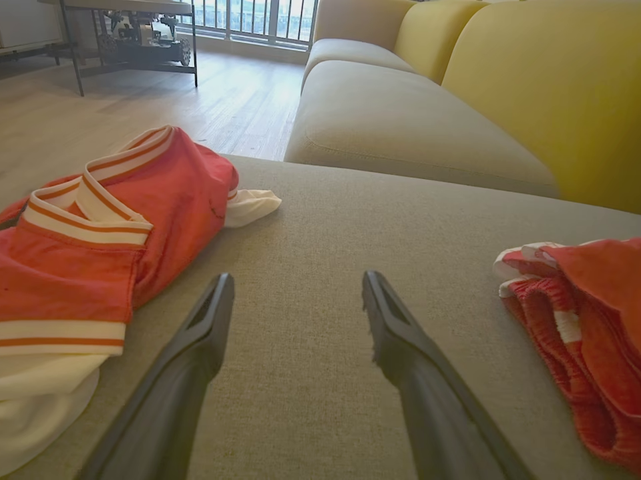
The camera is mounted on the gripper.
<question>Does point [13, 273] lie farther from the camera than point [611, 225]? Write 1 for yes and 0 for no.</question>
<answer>0</answer>
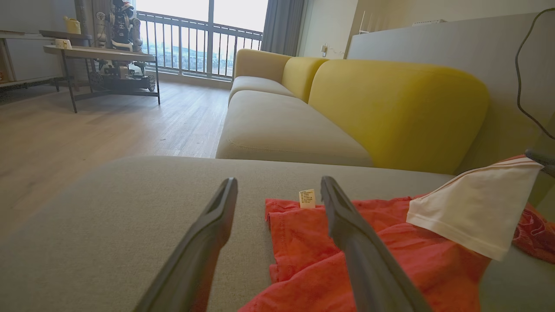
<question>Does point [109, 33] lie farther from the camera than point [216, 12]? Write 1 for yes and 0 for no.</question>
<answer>0</answer>
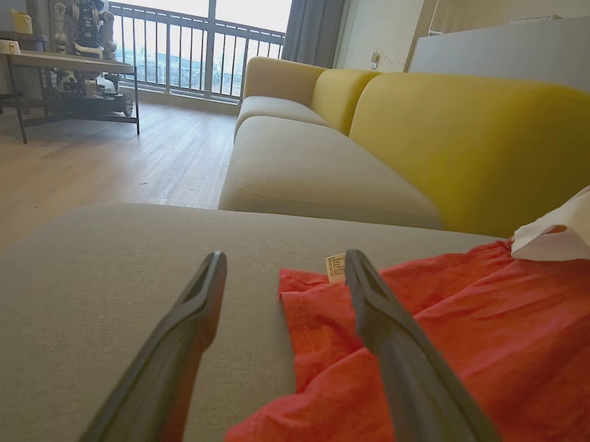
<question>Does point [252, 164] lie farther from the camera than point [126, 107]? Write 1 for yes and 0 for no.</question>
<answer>0</answer>
